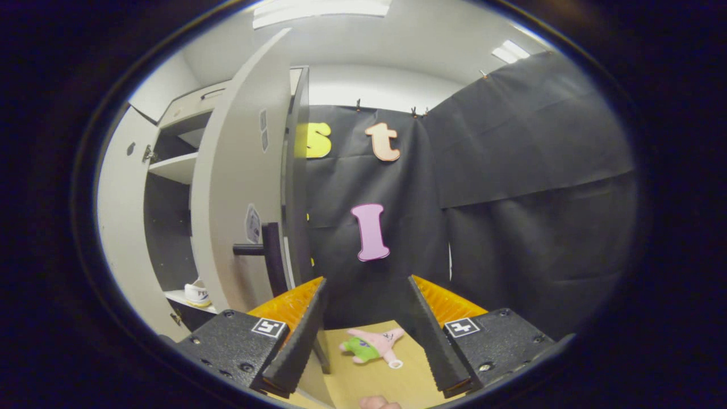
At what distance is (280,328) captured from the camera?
61 millimetres

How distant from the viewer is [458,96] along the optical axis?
2.411 feet

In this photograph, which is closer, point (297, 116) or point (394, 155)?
point (297, 116)

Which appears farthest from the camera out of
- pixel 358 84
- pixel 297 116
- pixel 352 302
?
pixel 358 84

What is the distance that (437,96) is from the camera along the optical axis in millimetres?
1148

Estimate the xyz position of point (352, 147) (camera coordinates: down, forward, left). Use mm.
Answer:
(-373, 929, 67)

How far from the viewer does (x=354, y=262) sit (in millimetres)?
834

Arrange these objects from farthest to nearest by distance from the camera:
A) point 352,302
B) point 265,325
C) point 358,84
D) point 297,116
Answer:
point 358,84
point 352,302
point 297,116
point 265,325

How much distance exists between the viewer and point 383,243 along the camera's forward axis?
86.9 centimetres

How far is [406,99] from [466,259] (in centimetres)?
125.9

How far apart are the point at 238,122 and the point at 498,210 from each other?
2.810 ft

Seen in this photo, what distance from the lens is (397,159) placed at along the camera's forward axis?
3.172ft

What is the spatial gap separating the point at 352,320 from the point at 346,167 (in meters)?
0.91

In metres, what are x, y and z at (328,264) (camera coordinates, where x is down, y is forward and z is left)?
(0.296, 0.808, 0.176)

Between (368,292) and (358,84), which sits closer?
(368,292)

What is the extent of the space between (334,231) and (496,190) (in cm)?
76.5

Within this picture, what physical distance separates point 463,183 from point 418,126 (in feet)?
1.79

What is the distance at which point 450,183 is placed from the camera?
0.89 m

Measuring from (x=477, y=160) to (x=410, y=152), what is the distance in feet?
1.32

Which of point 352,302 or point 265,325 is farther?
point 352,302

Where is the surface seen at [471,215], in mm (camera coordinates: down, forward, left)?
(33, 777, -513)

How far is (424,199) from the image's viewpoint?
95.1 centimetres

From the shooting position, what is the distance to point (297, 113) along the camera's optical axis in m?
0.33
